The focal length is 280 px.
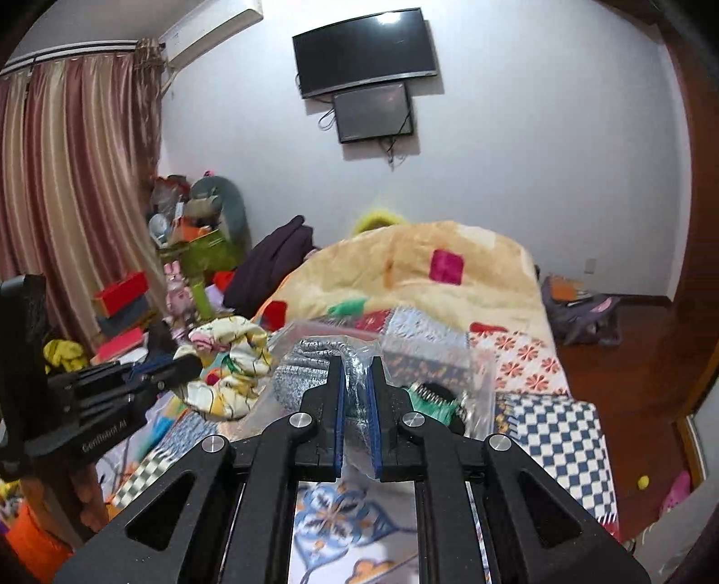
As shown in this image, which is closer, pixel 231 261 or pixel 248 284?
pixel 248 284

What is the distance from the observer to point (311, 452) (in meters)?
0.067

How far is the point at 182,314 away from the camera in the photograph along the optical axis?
3.361 ft

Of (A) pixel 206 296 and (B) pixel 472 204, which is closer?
(A) pixel 206 296

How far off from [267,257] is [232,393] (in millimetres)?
790

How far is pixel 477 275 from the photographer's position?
0.665 meters

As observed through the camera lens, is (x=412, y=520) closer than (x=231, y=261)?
Yes

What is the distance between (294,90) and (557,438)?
5.943 feet

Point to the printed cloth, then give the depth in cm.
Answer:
(233, 360), 18.4 cm

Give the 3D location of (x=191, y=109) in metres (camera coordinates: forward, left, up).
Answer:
(1.468, 1.223, 1.368)

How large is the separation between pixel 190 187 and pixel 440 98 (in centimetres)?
178.5

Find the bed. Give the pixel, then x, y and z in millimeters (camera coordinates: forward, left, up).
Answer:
(559, 432), at (234, -235, -161)

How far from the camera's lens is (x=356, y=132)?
1275 mm

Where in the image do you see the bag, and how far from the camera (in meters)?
(358, 375), 0.120 meters

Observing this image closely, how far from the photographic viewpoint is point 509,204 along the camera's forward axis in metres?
1.284

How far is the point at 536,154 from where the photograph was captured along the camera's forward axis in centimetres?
110.8

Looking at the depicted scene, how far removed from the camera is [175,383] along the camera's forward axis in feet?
0.489

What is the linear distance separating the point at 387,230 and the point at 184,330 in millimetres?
835

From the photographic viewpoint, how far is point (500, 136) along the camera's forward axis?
1.132 meters

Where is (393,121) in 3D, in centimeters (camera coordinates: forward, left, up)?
(119.8, -17.1, 84.3)
